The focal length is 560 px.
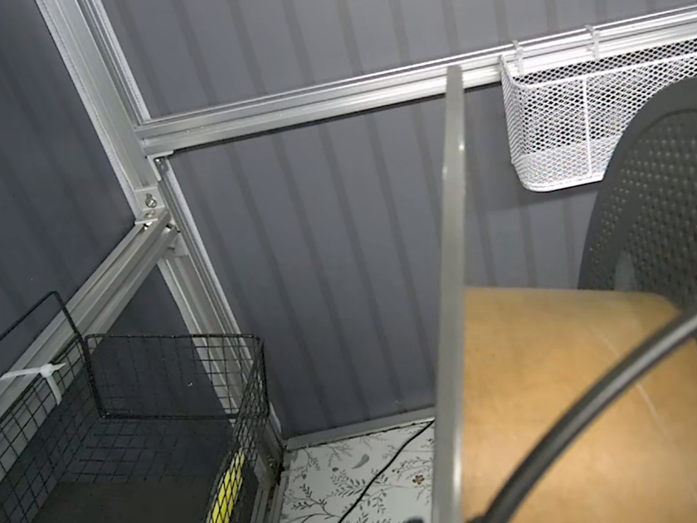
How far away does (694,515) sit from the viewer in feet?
0.33

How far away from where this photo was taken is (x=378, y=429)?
33.20 inches

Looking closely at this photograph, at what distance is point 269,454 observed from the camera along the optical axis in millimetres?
880

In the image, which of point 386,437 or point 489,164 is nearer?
point 489,164

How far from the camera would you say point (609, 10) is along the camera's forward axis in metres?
0.57

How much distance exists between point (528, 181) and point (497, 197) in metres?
0.14

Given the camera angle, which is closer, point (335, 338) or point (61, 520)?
point (61, 520)

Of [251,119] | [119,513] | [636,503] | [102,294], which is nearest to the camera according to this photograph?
[636,503]

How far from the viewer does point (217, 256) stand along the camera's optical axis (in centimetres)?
77.1

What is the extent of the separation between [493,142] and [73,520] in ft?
1.73

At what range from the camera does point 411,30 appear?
1.996 ft

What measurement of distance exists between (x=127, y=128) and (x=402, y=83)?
30.7 cm

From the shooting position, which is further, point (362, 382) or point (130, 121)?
point (362, 382)

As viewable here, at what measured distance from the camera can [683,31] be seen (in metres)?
0.55

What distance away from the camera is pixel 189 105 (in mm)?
677

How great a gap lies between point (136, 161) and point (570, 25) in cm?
51.1

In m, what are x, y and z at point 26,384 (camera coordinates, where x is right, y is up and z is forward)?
(-0.230, -0.083, 0.465)

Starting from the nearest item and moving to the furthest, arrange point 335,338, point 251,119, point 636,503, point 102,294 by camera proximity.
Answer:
point 636,503 → point 102,294 → point 251,119 → point 335,338

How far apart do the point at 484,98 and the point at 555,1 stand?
12.6 cm

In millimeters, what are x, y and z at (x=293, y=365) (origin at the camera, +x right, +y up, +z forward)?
(-71, -140, 852)

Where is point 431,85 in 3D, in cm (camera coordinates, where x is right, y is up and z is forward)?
(9.8, 18.6, 61.6)

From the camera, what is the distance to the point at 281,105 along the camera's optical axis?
0.64 m

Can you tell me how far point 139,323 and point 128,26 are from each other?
299 mm
